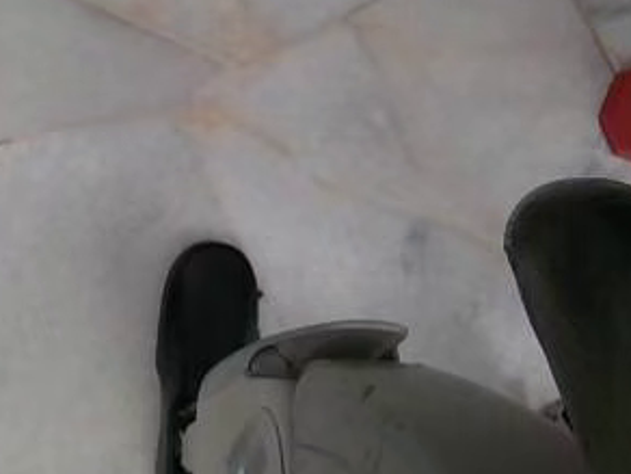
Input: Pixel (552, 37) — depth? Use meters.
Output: 0.684 meters
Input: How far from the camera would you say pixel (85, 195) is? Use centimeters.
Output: 61.3 centimeters
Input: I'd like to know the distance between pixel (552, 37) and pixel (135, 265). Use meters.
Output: 0.357 meters
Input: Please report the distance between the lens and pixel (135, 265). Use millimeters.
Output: 623 millimeters
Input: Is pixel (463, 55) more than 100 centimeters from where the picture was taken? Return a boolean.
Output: false
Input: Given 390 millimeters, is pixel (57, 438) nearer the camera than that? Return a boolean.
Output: false
